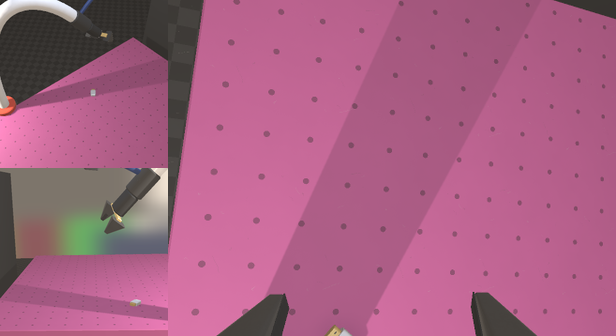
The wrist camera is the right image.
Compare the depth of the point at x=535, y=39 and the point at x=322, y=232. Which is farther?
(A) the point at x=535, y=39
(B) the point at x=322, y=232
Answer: A
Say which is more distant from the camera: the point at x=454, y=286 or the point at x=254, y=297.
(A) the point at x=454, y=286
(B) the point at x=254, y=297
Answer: A
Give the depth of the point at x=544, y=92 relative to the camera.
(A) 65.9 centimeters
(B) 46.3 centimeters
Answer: B
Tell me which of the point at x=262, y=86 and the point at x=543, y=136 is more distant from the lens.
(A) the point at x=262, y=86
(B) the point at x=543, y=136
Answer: B
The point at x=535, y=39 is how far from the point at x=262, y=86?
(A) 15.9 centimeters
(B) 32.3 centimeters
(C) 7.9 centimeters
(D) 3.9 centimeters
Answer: B
